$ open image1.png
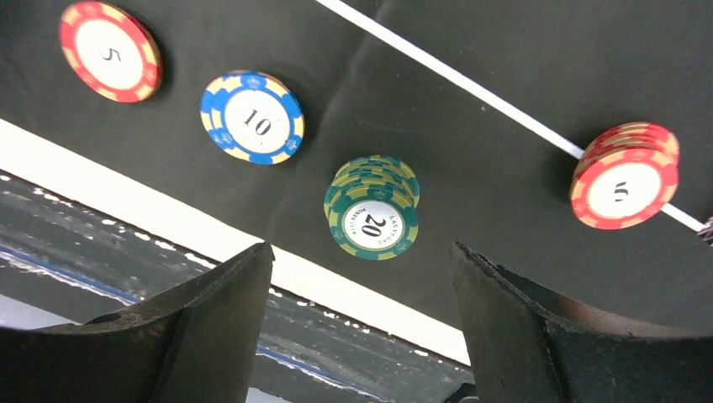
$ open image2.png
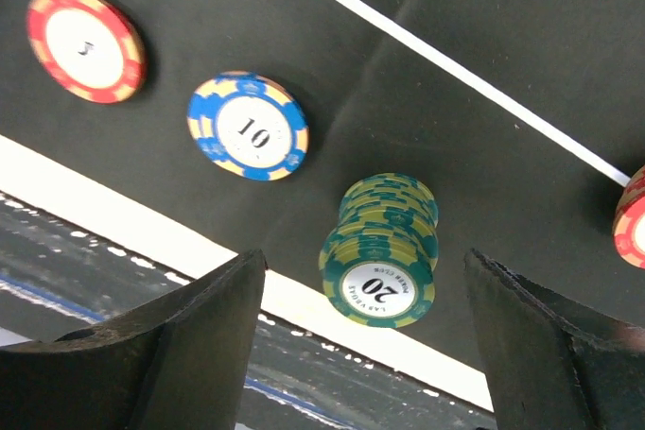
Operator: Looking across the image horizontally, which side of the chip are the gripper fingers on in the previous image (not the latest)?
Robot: right
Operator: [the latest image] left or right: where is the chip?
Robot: left
